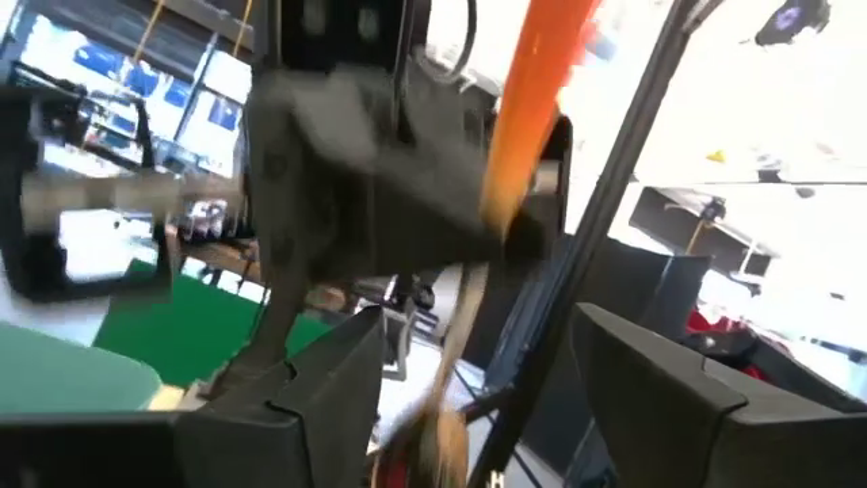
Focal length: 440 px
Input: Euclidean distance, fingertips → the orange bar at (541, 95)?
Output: Around 2.4 inches to the orange bar at (541, 95).
